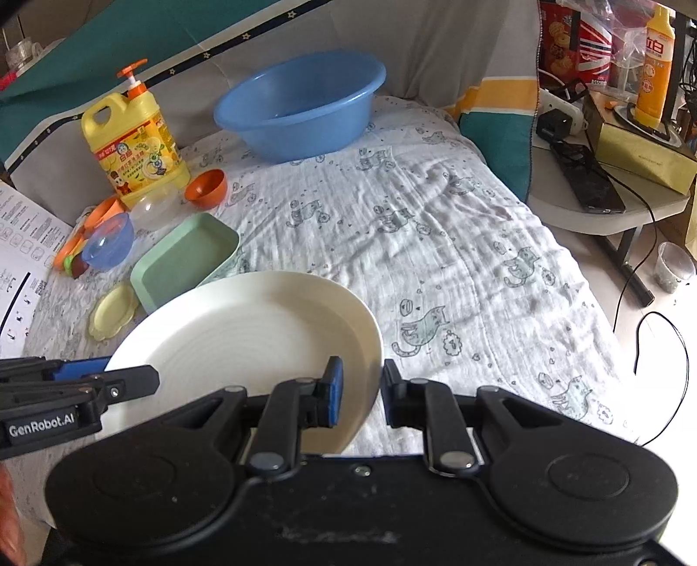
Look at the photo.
1. Camera-wise, point column 334, row 228 or point column 365, row 270, which is closer?
point column 365, row 270
2. Camera-wise, point column 507, row 130 or the white quilted cloth near column 435, row 243, which is closer?
white quilted cloth near column 435, row 243
3. Camera-wise, point column 265, row 129 or point column 394, row 348, which is closer?
point column 394, row 348
4. Camera-wise, point column 497, row 298 or point column 588, row 88, which is closer?
point column 497, row 298
5. Find the real distance, not the image one, between the white quilted cloth near column 435, row 243 and point column 497, row 298. Report lengths in centimetres. Digits only.
8.3
6. What is the direct line distance between point column 365, row 270 and point column 394, row 348 in centimetres? Digits only.
8.3
7. What's the as-the-crow-flies distance from point column 588, row 88 to point column 334, row 228 in centimetres? Digits only.
60.9
